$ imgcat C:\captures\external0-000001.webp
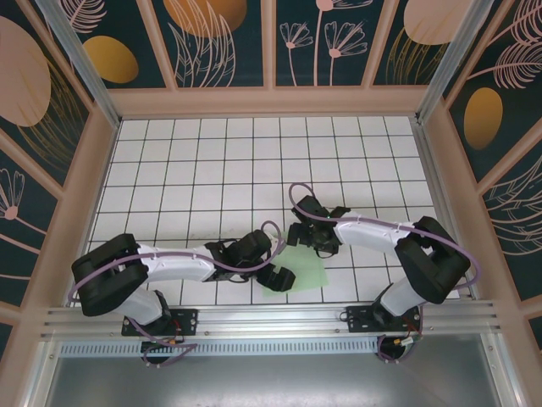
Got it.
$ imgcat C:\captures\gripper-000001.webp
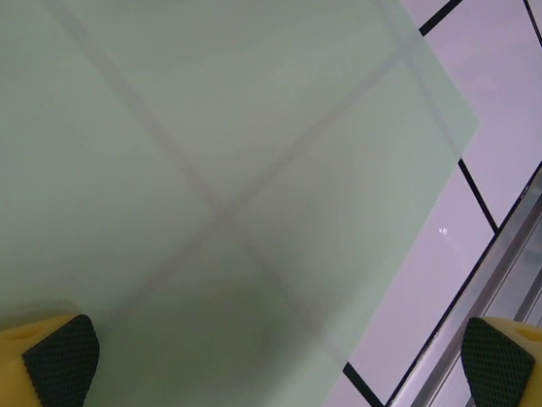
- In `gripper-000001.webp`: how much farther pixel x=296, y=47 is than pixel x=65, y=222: 33 mm
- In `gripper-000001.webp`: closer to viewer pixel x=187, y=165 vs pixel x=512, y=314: pixel x=187, y=165
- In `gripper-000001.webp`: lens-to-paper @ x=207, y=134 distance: 112 mm
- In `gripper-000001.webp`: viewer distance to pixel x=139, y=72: 103 mm
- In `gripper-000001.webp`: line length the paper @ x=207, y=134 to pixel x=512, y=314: 174 mm
